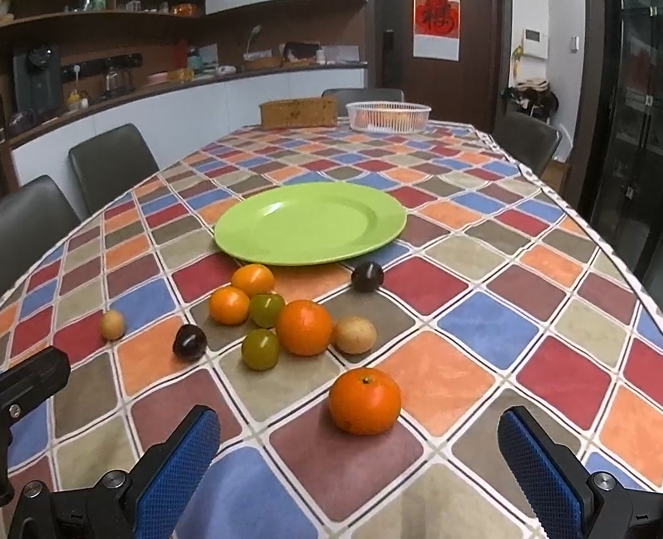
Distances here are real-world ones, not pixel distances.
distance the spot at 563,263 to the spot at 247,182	51 cm
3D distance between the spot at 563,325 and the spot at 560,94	218 cm
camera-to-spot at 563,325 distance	24 cm
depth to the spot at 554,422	17 cm
